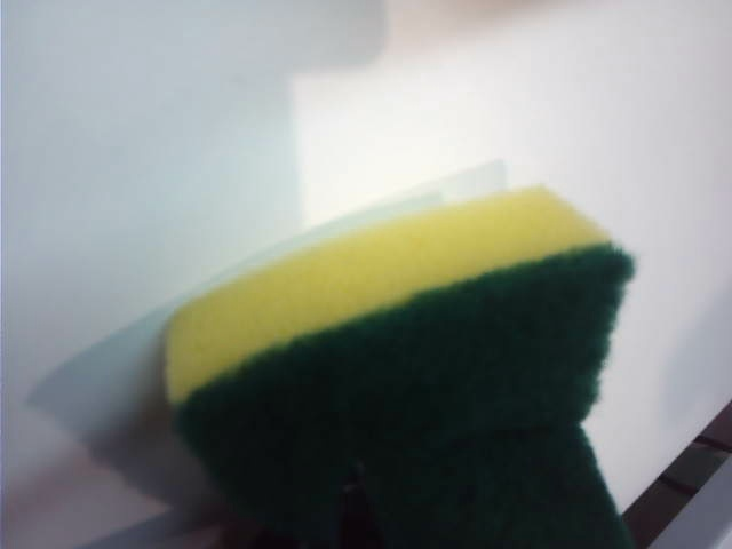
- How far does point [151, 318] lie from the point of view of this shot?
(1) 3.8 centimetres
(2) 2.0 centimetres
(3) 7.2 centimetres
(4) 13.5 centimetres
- (3)
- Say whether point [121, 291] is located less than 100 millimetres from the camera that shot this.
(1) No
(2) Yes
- (2)
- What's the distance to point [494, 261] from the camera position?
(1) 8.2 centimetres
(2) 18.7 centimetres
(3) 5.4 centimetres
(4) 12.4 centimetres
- (1)
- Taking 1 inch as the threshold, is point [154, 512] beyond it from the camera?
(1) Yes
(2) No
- (1)
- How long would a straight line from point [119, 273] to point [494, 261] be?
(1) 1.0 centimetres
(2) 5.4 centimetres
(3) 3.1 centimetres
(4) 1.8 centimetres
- (2)
